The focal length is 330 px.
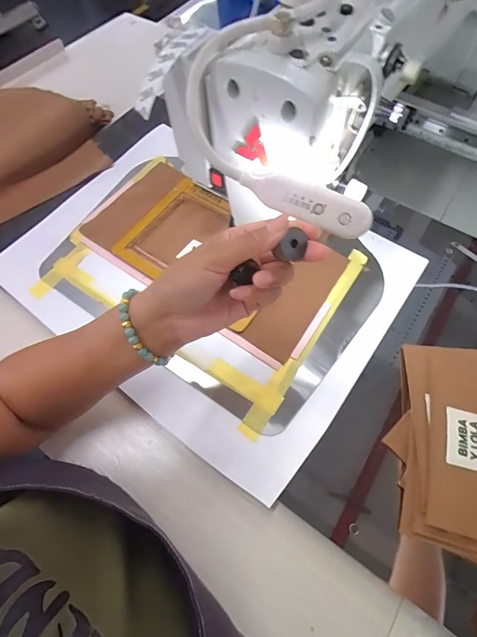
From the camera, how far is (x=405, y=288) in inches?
17.65

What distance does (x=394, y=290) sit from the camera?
0.45m

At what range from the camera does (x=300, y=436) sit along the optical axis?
0.37m

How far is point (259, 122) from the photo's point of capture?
0.26 metres

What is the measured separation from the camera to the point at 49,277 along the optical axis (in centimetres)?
46.0

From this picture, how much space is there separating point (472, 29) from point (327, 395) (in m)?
0.67

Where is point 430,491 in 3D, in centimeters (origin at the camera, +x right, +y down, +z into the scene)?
(19.2, 17.3, 33.2)

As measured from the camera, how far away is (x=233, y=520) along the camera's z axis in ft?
1.14

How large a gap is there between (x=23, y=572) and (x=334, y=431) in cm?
29.4

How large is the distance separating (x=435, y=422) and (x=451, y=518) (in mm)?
90

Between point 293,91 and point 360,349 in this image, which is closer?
point 293,91

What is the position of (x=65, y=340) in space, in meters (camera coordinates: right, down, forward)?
(-0.162, 0.020, 0.310)

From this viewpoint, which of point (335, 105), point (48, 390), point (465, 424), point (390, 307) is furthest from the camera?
point (390, 307)

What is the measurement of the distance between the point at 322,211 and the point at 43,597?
31.3 cm

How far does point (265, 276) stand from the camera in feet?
0.78

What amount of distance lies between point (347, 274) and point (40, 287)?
42.1 cm

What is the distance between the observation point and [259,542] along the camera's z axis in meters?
0.34

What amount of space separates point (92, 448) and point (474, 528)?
0.40 meters

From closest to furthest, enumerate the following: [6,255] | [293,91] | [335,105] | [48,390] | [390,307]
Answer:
[293,91], [335,105], [48,390], [390,307], [6,255]

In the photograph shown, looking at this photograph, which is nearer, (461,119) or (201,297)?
(201,297)

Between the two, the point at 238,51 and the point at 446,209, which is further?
the point at 446,209

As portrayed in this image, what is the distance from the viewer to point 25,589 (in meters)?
0.19

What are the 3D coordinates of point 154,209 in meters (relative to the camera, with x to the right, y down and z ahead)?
(-0.131, -0.168, 0.513)
